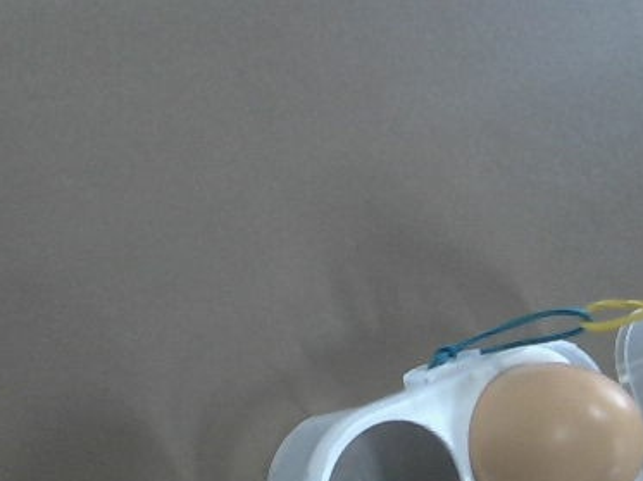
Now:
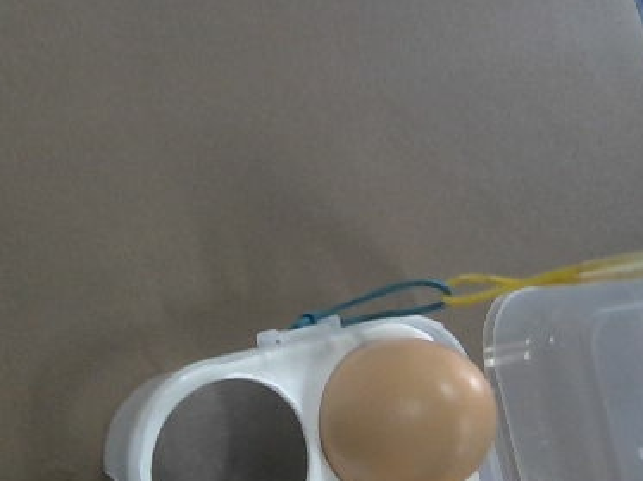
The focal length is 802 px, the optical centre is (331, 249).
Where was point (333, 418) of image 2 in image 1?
[484, 447]
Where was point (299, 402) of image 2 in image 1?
[449, 436]
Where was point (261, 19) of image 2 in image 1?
[362, 60]
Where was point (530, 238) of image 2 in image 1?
[633, 242]
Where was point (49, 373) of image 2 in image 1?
[212, 425]
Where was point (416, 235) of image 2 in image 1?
[526, 252]
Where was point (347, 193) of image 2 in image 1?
[458, 220]
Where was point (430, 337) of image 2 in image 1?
[566, 359]
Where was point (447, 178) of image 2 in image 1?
[549, 192]
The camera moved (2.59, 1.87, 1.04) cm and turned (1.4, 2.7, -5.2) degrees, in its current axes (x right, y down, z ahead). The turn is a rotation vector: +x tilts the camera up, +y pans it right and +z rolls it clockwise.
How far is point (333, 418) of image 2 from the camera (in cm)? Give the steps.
Match in image 1: (484, 447)
Lens distortion: small
With the camera's turn undone = (484, 447) rotated by (-1.4, -2.7, 5.2) degrees = (427, 478)
Shift in x = 427 - 333 = 94 px
Pixels from centre = 427 - 331 = 96 px
Depth = (focal length * move right - pixels from centre * move ahead) / shift = (802 * 2.59 - 96 * 1.04) / 94 = (2077.18 - 99.84) / 94 = 1977.34 / 94 = 21.0 cm
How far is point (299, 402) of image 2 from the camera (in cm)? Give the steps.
Match in image 1: (449, 436)
Lens distortion: small
With the camera's turn undone = (449, 436) rotated by (-1.4, -2.7, 5.2) degrees = (393, 464)
Shift in x = 393 - 299 = 94 px
Pixels from centre = 393 - 331 = 62 px
Depth = (focal length * move right - pixels from centre * move ahead) / shift = (802 * 2.59 - 62 * 1.04) / 94 = (2077.18 - 64.48) / 94 = 2012.7 / 94 = 21.4 cm
